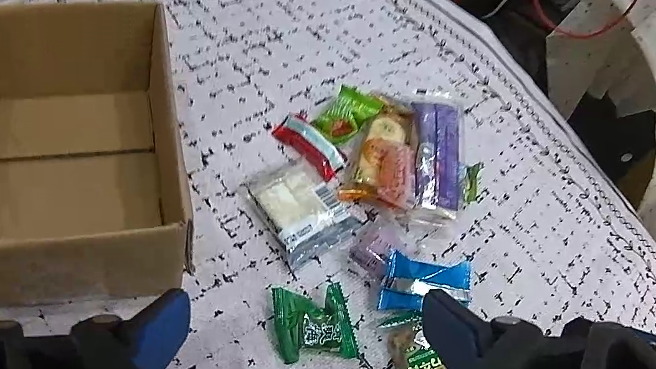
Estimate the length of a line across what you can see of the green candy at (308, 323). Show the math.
Real span: about 5.3 cm
Endpoints: (273, 326), (350, 320)
Apparent span = sqrt((350 - 273)^2 + (326 - 320)^2) = 77 px
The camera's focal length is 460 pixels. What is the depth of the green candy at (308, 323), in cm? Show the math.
Distance = focal length * real span / apparent span = 460 * 5.3 / 77 = 31.7 cm
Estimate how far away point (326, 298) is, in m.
0.317
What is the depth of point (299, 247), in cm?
33.9
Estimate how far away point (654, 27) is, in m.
0.432
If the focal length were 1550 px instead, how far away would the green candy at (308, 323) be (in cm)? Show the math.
Distance = focal length * real span / apparent span = 1550 * 5.3 / 77 = 106.7 cm
